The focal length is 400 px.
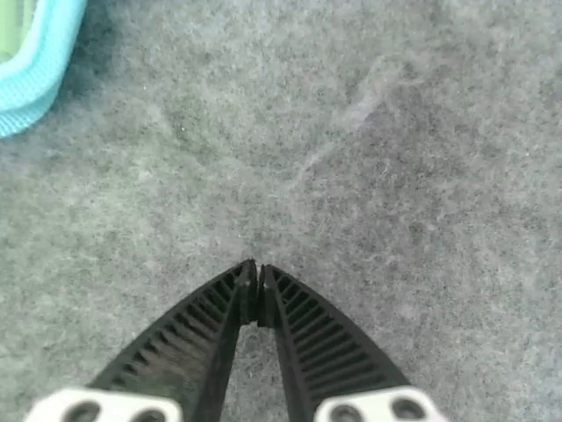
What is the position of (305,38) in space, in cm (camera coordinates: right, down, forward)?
(1.1, -6.7, 15.9)

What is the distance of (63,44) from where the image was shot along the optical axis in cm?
13.2

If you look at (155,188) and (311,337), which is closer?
(311,337)

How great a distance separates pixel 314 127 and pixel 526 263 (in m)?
0.102

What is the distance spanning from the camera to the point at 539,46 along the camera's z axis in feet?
0.563

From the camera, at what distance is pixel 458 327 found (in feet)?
0.516

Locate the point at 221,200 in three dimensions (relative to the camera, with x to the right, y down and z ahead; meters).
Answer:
(-0.021, -0.003, 0.151)

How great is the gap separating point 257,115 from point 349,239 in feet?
0.197

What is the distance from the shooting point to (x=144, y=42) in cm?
15.1

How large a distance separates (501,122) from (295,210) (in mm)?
94

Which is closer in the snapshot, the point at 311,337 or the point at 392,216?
the point at 311,337

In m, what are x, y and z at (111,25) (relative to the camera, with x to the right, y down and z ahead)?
(-0.061, -0.068, 0.149)

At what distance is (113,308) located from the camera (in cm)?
14.3

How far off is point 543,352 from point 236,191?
5.49 inches

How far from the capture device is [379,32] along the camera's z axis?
163 mm

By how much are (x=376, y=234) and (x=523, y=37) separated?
0.108 metres

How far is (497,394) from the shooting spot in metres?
0.157

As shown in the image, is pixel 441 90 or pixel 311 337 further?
pixel 441 90

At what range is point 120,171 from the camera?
147 millimetres

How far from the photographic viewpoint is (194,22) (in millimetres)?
154

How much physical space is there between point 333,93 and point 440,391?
0.123 metres
